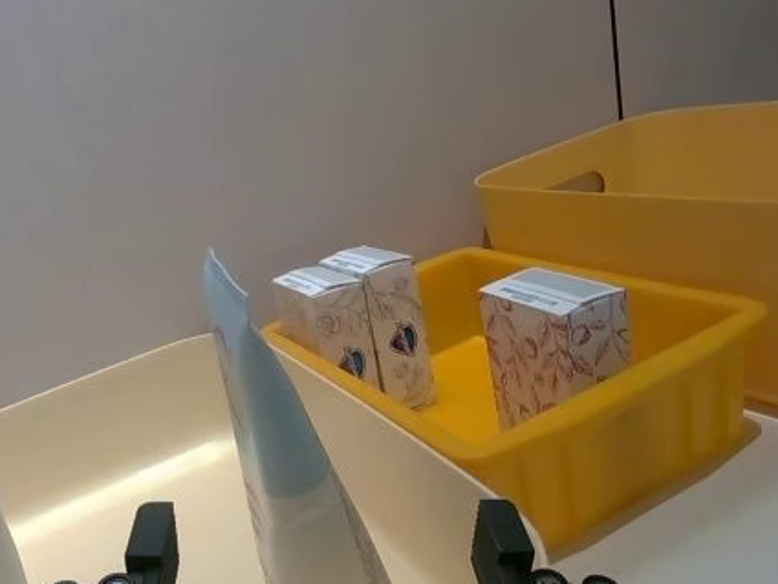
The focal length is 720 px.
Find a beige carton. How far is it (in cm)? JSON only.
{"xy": [553, 326], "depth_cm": 31.5}
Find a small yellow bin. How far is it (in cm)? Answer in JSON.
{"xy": [594, 454], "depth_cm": 31.6}
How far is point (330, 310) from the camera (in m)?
0.428
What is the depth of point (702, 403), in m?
0.338
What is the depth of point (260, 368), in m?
0.191
